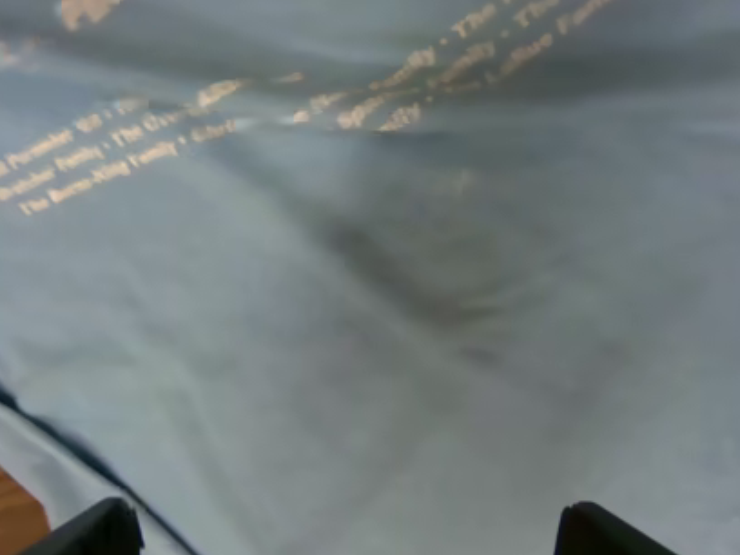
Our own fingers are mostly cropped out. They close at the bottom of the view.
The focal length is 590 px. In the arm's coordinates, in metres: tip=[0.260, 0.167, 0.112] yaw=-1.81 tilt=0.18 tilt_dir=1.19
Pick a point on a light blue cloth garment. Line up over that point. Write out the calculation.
Light blue cloth garment: pixel (410, 292)
Spot straight below the gripper: (410, 280)
Gap right in the picture: about 0.000 m
Gap up in the picture: about -0.005 m
Picture right, in the arm's axes = (cos(yaw), sin(yaw)) = (cos(-1.81), sin(-1.81)) = (-0.237, -0.972)
Picture up, in the arm's axes = (-sin(yaw), cos(yaw)) = (0.972, -0.237)
Move = gap right * picture right + gap up * picture up = 0.000 * (-0.237, -0.972) + (-0.005) * (0.972, -0.237) = (-0.005, 0.001) m
Target = tip + move = (0.260, 0.167) + (-0.005, 0.001) = (0.255, 0.168) m
Distance to move = sqrt((-0.005)^2 + 0.001^2) = 0.005 m
Lined up already (within 0.02 m)? 0.005 < 0.02, so yes
